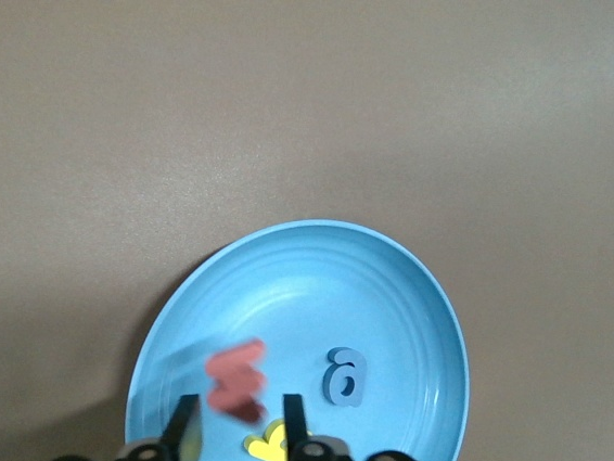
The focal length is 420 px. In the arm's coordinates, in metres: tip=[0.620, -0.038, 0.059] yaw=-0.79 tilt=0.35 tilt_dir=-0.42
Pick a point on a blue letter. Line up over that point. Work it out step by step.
Blue letter: at (343, 378)
Going straight down, the gripper lands at: (212, 379)
Gap right in the picture ≈ 0.076 m
Gap up in the picture ≈ -0.007 m
Picture right, in the arm's axes = (cos(yaw), sin(yaw)) = (cos(-0.79), sin(-0.79)) = (0.704, -0.710)
Picture up, in the arm's axes = (-sin(yaw), cos(yaw)) = (0.710, 0.704)
Move = gap right × picture right + gap up × picture up = 0.076 × (0.704, -0.710) + (-0.007) × (0.710, 0.704) = (0.049, -0.059) m
Goal = tip + move = (0.620, -0.038) + (0.049, -0.059) = (0.669, -0.097) m
Distance to move = √(0.049² + (-0.059)²) = 0.077 m
Already lined up (within 0.02 m)? 0.077 ≥ 0.02, so no
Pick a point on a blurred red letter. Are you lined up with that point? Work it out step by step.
Blurred red letter: at (238, 380)
Going straight down, the gripper lands at: (212, 379)
Gap right in the picture ≈ 0.014 m
Gap up in the picture ≈ -0.001 m
Picture right, in the arm's axes = (cos(yaw), sin(yaw)) = (cos(-0.79), sin(-0.79)) = (0.704, -0.710)
Picture up, in the arm's axes = (-sin(yaw), cos(yaw)) = (0.710, 0.704)
Move = gap right × picture right + gap up × picture up = 0.014 × (0.704, -0.710) + (-0.001) × (0.710, 0.704) = (0.009, -0.011) m
Goal = tip + move = (0.620, -0.038) + (0.009, -0.011) = (0.629, -0.049) m
Distance to move = √(0.009² + (-0.011)²) = 0.014 m
Lined up (within 0.02 m)? 0.014 < 0.02, so yes
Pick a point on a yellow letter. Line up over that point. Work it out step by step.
Yellow letter: at (270, 446)
Going straight down, the gripper lands at: (212, 379)
Gap right in the picture ≈ 0.031 m
Gap up in the picture ≈ -0.039 m
Picture right, in the arm's axes = (cos(yaw), sin(yaw)) = (cos(-0.79), sin(-0.79)) = (0.704, -0.710)
Picture up, in the arm's axes = (-sin(yaw), cos(yaw)) = (0.710, 0.704)
Move = gap right × picture right + gap up × picture up = 0.031 × (0.704, -0.710) + (-0.039) × (0.710, 0.704) = (-0.006, -0.049) m
Goal = tip + move = (0.620, -0.038) + (-0.006, -0.049) = (0.614, -0.087) m
Distance to move = √((-0.006)² + (-0.049)²) = 0.049 m
Already lined up (within 0.02 m)? 0.049 ≥ 0.02, so no
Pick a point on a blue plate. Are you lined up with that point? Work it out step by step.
Blue plate: at (355, 282)
Going straight down, the gripper lands at: (212, 379)
Gap right in the picture ≈ 0.085 m
Gap up in the picture ≈ 0.048 m
Picture right, in the arm's axes = (cos(yaw), sin(yaw)) = (cos(-0.79), sin(-0.79)) = (0.704, -0.710)
Picture up, in the arm's axes = (-sin(yaw), cos(yaw)) = (0.710, 0.704)
Move = gap right × picture right + gap up × picture up = 0.085 × (0.704, -0.710) + 0.048 × (0.710, 0.704) = (0.094, -0.027) m
Goal = tip + move = (0.620, -0.038) + (0.094, -0.027) = (0.714, -0.065) m
Distance to move = √(0.094² + (-0.027)²) = 0.098 m
Lined up (within 0.02 m)? 0.098 ≥ 0.02, so no
